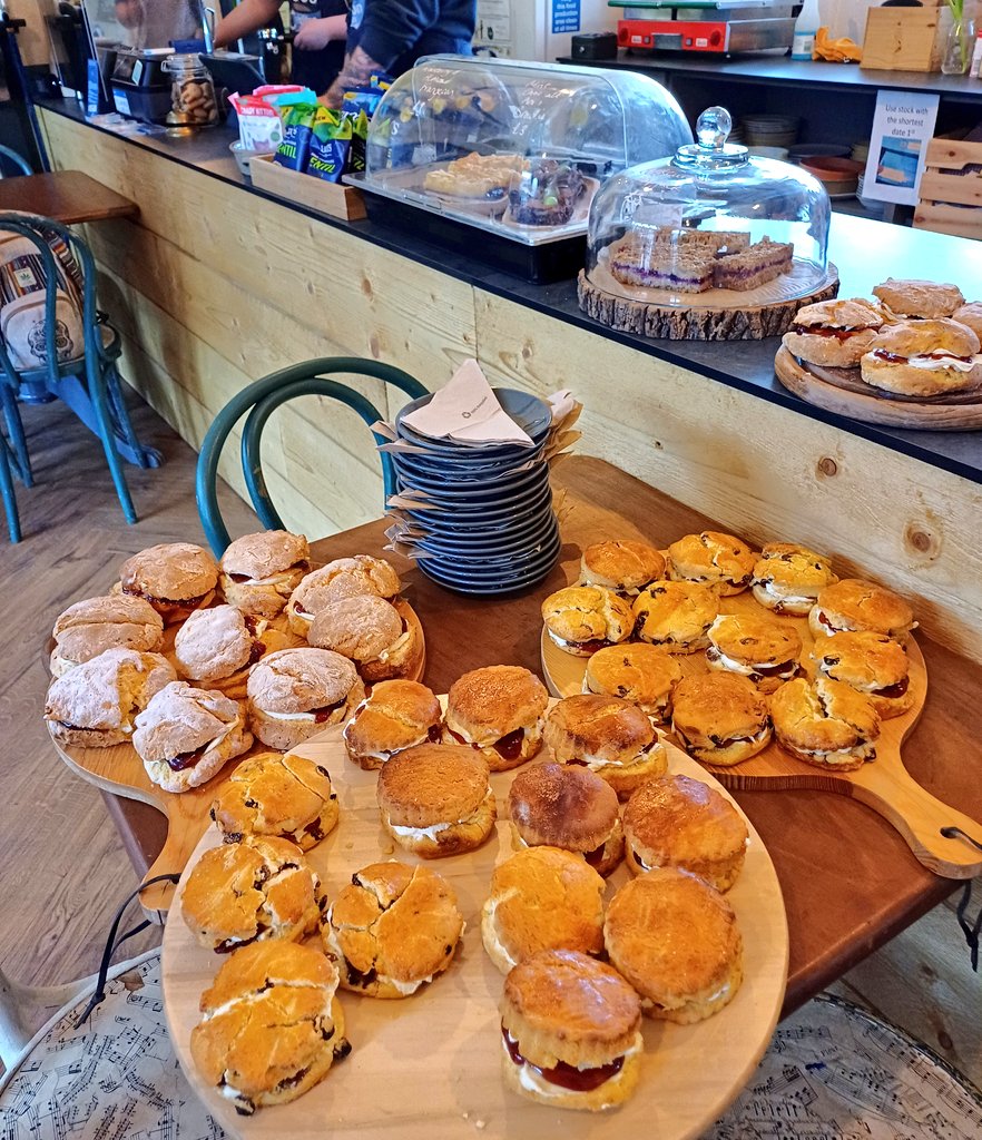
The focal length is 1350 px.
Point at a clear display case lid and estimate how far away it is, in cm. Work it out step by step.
Position in the image: (516, 140)
Edges: (367, 149), (689, 129)
Span in pixels = √((689 - 367)² + (149 - 129)²) = 323 px
Actual span ≈ 36.1 cm
Distance from the camera = focal length × actual span / span in pixels = 1350 × 36.1 / 323 = 150.9 cm
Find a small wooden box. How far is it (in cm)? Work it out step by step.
Position in the image: (307, 189)
Edges: (249, 168), (364, 210)
Span in pixels = √((364 - 249)² + (210 - 168)²) = 122 px
Actual span ≈ 15.4 cm
Distance from the camera = focal length × actual span / span in pixels = 1350 × 15.4 / 122 = 170.4 cm
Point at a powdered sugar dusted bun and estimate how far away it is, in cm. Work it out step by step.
Position in the image: (104, 629)
Edges: (55, 642), (159, 616)
Span in pixels = √((159 - 55)² + (642 - 616)²) = 107 px
Actual span ≈ 8.4 cm
Distance from the camera = focal length × actual span / span in pixels = 1350 × 8.4 / 107 = 106.0 cm
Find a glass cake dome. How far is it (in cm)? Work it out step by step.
Position in the image: (709, 228)
Edges: (589, 231), (828, 224)
Span in pixels = √((828 - 589)² + (231 - 224)²) = 239 px
Actual span ≈ 22.4 cm
Distance from the camera = focal length × actual span / span in pixels = 1350 × 22.4 / 239 = 126.5 cm
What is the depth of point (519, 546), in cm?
111.0
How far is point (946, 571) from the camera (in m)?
1.039
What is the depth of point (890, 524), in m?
1.070
